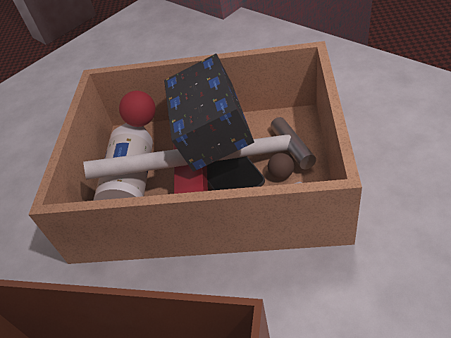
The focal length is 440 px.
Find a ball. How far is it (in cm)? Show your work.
Location: (280, 166)
Edge pixels: (271, 157), (290, 175)
Size in pixels = √((290 - 271)² + (175 - 157)²) = 26 px
True size ≈ 3.8 cm
Depth = focal length × true size / size in pixels = 440 × 3.8 / 26 = 64.3 cm
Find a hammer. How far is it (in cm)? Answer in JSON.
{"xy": [176, 160], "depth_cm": 62.9}
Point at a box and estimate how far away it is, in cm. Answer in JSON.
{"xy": [205, 113], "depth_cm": 58.2}
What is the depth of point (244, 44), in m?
0.941
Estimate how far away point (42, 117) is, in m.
0.871
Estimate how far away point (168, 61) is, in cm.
72.2
